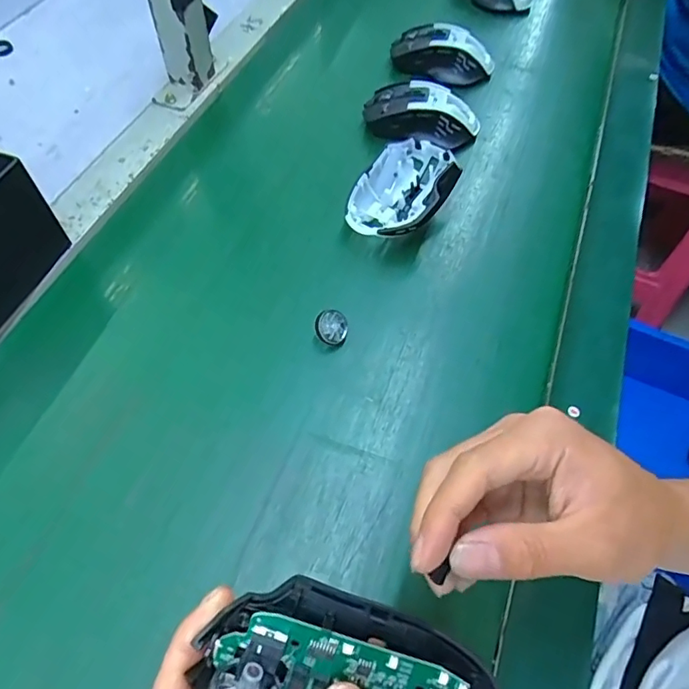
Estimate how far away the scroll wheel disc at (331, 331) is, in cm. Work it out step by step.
Edge pixels: (331, 309), (331, 347)
Real span: about 2.9 cm
Apparent span = 347 - 309 = 38 px
Focal length: about 520 px
Distance = focal length * real span / apparent span = 520 * 2.9 / 38 = 39.7 cm
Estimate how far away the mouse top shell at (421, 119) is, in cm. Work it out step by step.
Edge pixels: (364, 104), (479, 124)
Real span: about 12.0 cm
Apparent span = sqrt((479 - 364)^2 + (124 - 104)^2) = 117 px
Distance = focal length * real span / apparent span = 520 * 12.0 / 117 = 53.3 cm
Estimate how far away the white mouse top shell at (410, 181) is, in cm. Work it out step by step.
Edge pixels: (439, 146), (363, 235)
Real span: about 10.4 cm
Apparent span = sqrt((439 - 363)^2 + (235 - 146)^2) = 117 px
Distance = focal length * real span / apparent span = 520 * 10.4 / 117 = 46.2 cm
